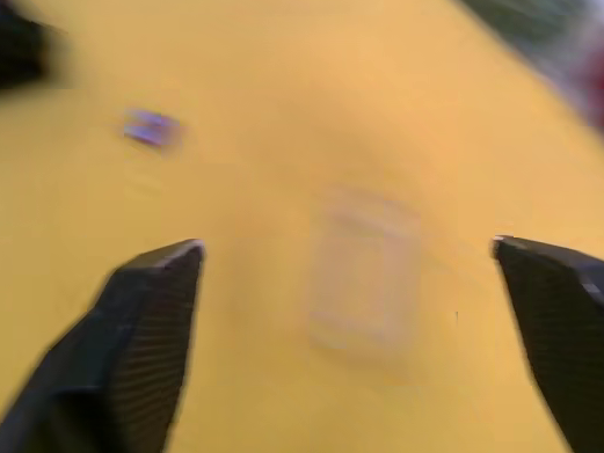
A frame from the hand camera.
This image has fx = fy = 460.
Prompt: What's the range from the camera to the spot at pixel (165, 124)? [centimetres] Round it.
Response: 21 centimetres

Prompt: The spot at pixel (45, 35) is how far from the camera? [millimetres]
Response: 206 millimetres

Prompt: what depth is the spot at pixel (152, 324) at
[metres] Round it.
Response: 0.07 metres

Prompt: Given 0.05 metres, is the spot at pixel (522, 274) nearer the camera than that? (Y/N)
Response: N

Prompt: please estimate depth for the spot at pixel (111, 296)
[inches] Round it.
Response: 3 inches

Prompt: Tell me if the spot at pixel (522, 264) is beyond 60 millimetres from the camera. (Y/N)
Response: Y

